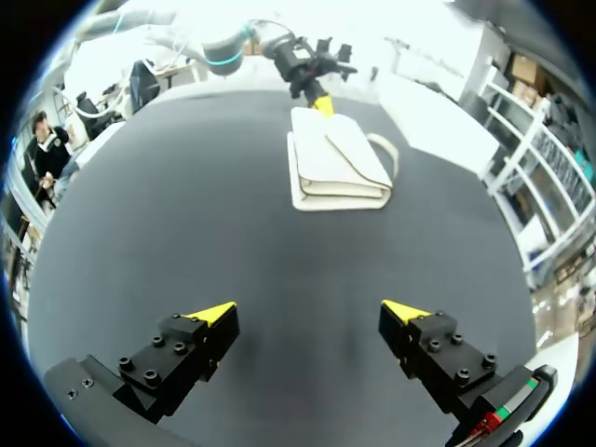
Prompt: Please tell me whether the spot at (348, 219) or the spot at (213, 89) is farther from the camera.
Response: The spot at (213, 89), by depth.

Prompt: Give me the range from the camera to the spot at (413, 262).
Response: Roughly 243 millimetres from the viewpoint.

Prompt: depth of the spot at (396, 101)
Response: Depth: 496 millimetres.

